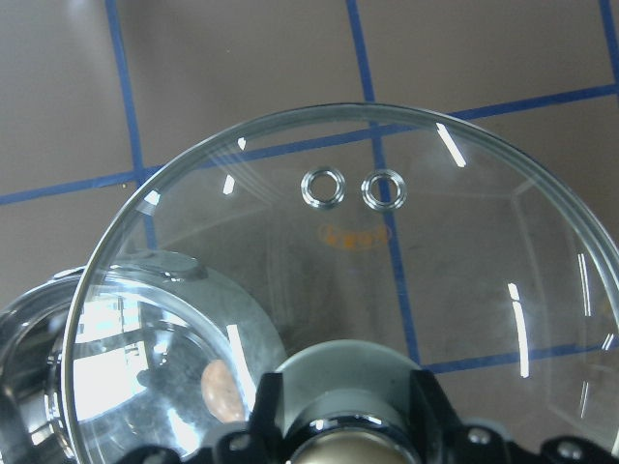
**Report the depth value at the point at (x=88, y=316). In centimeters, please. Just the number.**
19.8

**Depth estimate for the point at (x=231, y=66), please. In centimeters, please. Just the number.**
45.1

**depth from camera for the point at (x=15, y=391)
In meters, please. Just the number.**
0.365

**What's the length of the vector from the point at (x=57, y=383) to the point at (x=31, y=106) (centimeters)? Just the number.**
28.4

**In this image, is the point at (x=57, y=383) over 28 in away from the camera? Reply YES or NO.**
NO

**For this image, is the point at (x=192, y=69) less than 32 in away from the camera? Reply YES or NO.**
YES

